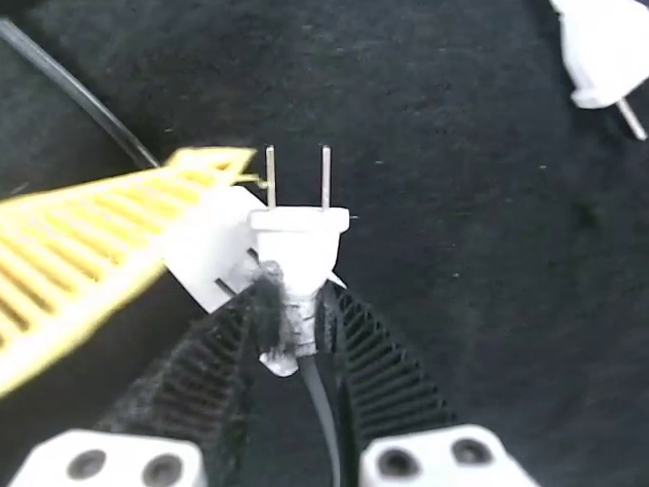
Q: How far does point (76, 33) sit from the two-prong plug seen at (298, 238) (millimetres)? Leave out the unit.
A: 73
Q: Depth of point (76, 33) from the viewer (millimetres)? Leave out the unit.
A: 112
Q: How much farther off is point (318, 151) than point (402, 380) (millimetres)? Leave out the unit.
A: 29
